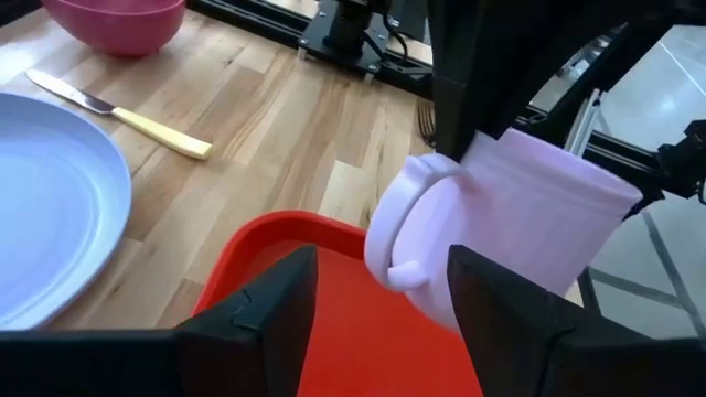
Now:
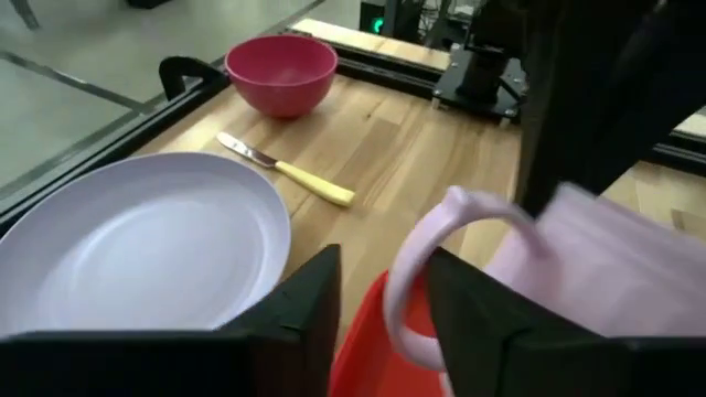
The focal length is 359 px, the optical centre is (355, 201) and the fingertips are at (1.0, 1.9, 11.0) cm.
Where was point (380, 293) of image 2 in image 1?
[246, 239]
